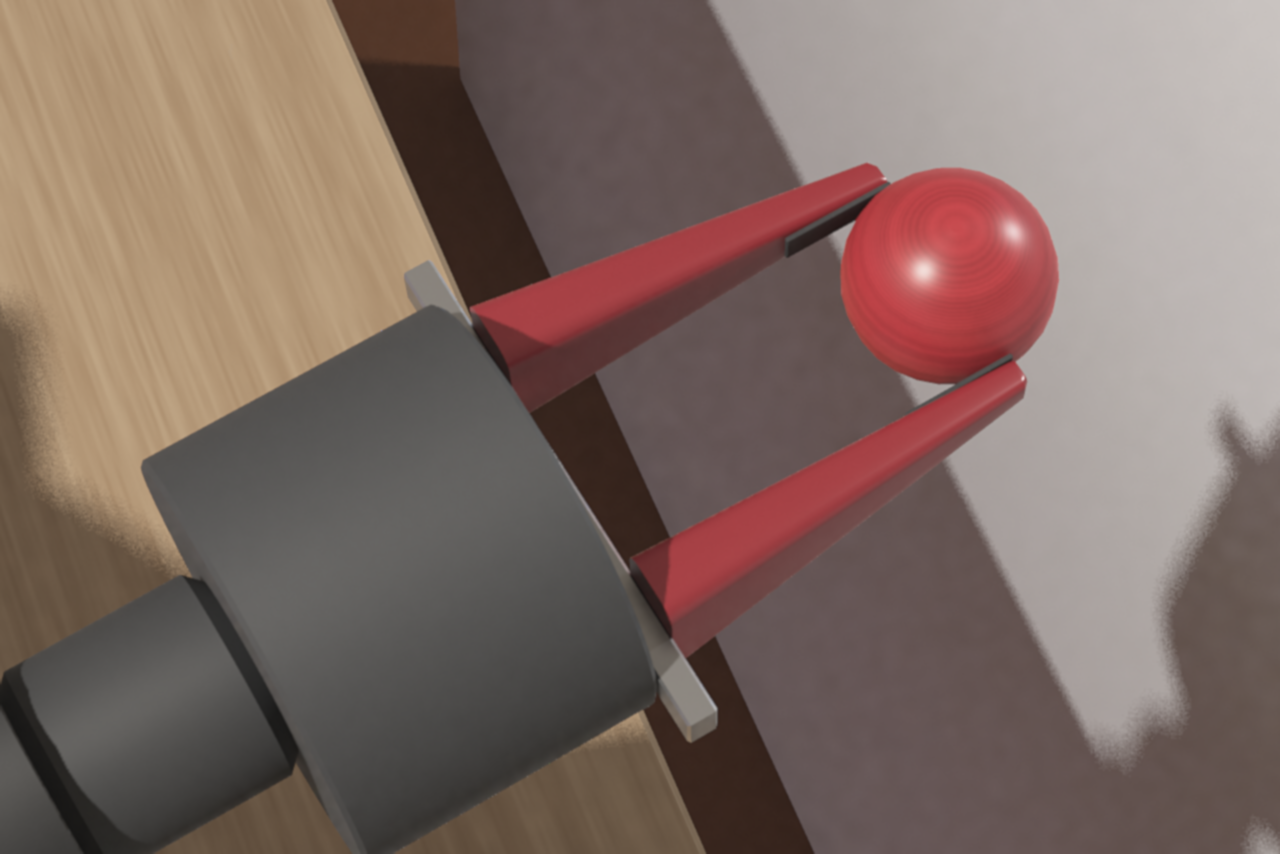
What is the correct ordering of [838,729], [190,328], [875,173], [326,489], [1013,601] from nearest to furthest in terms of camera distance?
[326,489], [875,173], [190,328], [1013,601], [838,729]

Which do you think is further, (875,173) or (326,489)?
(875,173)

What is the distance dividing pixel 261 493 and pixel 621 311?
0.264 feet

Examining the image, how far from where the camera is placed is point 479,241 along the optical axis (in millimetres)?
1967

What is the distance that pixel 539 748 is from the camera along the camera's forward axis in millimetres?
551

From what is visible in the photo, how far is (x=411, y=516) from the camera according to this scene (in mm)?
529

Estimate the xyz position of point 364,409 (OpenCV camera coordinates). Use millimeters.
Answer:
(-46, -3, 540)

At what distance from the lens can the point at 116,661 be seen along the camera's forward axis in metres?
0.54

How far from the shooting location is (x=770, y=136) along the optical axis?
1.38 meters

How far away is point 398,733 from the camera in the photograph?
531 mm

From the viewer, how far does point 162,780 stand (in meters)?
0.54

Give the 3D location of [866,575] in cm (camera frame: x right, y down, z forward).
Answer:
(10.3, 6.7, 146.0)

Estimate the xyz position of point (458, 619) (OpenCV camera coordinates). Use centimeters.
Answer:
(-3.0, 3.2, 52.9)

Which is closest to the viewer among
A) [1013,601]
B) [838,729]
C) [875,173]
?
[875,173]

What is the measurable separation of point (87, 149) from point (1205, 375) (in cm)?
34.6

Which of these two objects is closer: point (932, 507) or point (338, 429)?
point (338, 429)

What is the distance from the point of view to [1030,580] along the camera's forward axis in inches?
48.25

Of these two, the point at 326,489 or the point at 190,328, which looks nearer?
the point at 326,489

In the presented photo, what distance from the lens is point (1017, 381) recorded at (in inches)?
22.69

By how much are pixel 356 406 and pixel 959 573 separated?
796 millimetres

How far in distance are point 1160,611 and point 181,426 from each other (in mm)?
362

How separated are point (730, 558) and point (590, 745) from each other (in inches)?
12.55

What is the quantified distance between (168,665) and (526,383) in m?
0.09
